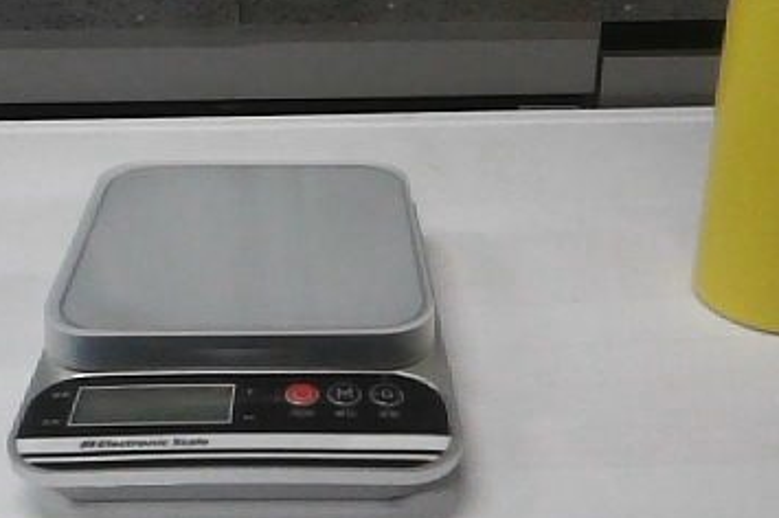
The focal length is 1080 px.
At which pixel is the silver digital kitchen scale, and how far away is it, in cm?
(238, 350), 38.6 cm
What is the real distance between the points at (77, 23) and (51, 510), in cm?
35.6
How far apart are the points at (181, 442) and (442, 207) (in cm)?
23.9
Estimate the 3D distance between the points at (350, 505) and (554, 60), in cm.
39.1
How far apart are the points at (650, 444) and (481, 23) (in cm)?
33.6
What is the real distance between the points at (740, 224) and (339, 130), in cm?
26.9
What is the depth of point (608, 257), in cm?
49.3
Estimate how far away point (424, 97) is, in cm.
67.2
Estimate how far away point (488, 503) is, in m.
0.348
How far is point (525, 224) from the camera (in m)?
0.527
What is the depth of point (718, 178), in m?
0.436
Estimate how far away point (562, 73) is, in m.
0.667
